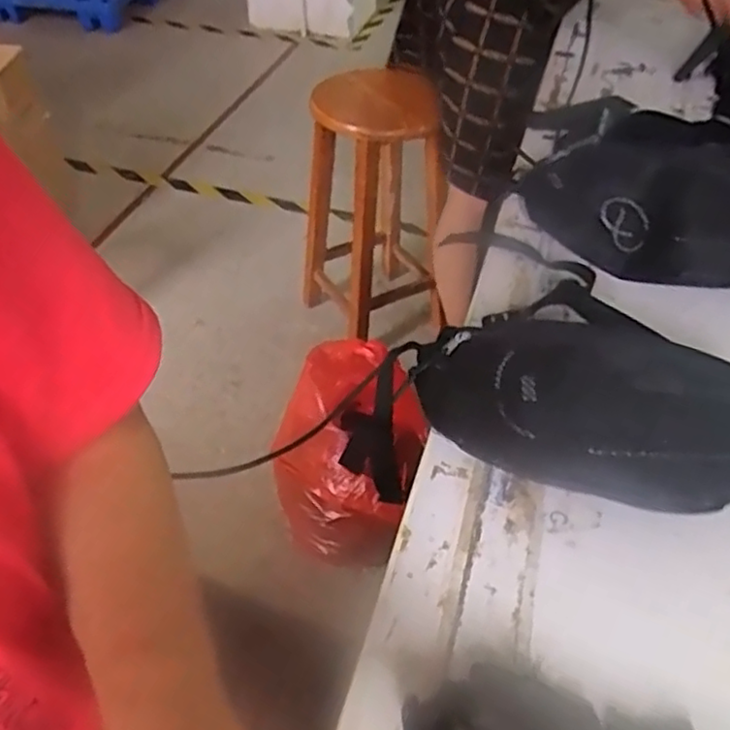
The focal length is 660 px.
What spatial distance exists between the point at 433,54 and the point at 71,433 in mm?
1204

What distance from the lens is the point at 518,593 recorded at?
43.3cm

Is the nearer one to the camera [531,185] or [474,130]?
[531,185]

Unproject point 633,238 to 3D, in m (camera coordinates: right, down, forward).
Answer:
(0.275, -0.129, 0.689)

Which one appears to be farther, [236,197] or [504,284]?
[236,197]

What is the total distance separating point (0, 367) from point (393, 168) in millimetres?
1482

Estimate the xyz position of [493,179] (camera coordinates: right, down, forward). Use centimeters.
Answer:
(24.4, -35.1, 126.6)

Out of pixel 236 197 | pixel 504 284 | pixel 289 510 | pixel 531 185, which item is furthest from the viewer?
pixel 236 197

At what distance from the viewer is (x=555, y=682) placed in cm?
40.0

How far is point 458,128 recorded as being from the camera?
1.25m

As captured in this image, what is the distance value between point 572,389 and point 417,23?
3.391ft

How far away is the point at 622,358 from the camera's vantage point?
505 millimetres

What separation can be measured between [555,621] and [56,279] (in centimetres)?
35.7

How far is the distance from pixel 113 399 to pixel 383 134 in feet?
3.76

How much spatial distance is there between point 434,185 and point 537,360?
0.99 m

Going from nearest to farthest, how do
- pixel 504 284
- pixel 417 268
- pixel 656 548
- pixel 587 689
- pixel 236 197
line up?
pixel 587 689
pixel 656 548
pixel 504 284
pixel 417 268
pixel 236 197

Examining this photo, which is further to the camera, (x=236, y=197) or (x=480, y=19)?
(x=236, y=197)

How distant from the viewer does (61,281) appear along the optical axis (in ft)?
0.84

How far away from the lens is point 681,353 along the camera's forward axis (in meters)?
0.50

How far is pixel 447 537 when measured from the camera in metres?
0.46

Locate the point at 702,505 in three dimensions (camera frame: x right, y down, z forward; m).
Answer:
(0.227, 0.095, 0.452)

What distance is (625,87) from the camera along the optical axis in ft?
3.53

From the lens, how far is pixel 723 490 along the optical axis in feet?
1.48
